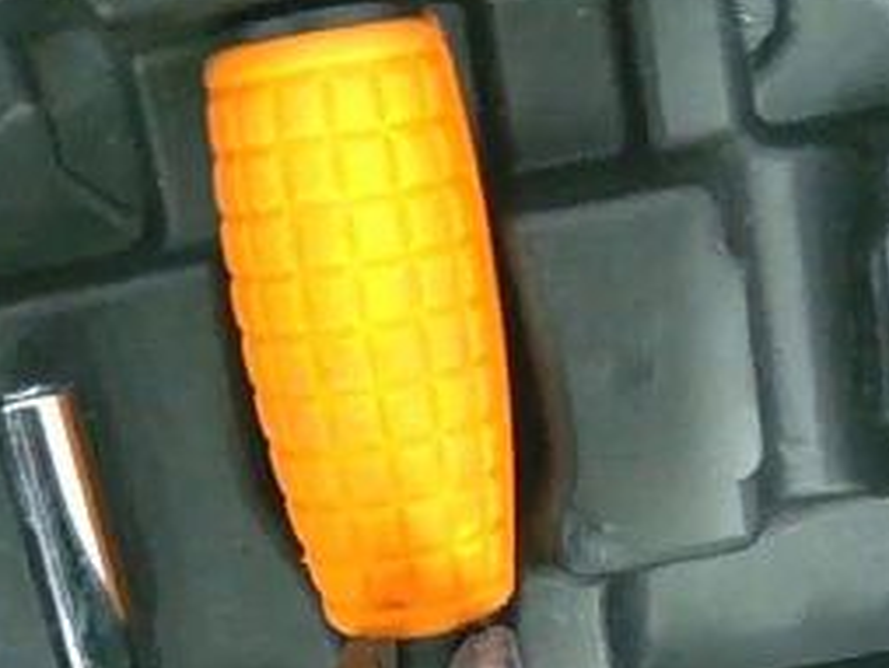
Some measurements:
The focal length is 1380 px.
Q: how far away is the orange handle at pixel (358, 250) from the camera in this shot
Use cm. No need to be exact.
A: 13 centimetres
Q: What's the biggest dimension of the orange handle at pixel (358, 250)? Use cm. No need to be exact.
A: 6 centimetres
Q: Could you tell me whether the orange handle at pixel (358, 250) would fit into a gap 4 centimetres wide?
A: yes
